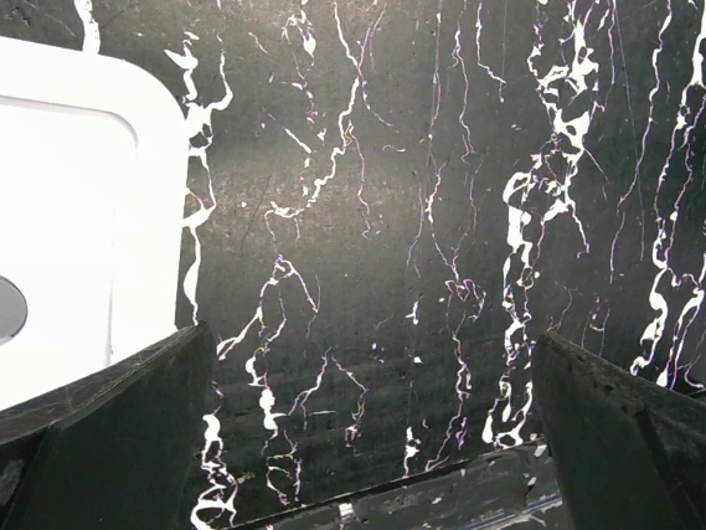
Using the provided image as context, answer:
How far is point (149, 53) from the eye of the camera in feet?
0.758

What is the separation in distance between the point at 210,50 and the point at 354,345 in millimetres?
177

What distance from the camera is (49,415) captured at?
8.7 centimetres

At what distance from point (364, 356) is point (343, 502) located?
0.374 feet

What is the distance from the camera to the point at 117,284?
0.817ft

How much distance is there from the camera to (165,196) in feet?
0.802

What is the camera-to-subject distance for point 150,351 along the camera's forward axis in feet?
0.402

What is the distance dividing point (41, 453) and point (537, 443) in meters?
0.409

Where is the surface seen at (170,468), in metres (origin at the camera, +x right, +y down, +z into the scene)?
(-0.041, 0.045, 0.121)

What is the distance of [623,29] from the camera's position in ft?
1.012

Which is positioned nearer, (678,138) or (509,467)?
(678,138)

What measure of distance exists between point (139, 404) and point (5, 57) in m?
0.171

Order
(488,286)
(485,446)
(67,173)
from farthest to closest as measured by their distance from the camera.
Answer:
(485,446), (488,286), (67,173)

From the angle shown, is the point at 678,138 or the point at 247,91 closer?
the point at 247,91

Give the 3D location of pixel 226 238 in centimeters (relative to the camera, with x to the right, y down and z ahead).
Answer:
(-6.3, -1.3, 27.1)

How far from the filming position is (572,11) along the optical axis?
293 millimetres

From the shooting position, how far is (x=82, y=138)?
0.225 metres

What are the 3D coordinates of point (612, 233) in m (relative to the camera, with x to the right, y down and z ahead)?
(0.180, -0.022, 0.364)

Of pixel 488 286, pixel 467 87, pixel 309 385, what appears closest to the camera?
pixel 467 87

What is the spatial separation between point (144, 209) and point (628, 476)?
0.711 feet

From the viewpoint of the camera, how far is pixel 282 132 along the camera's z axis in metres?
0.262

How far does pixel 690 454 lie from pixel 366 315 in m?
0.248
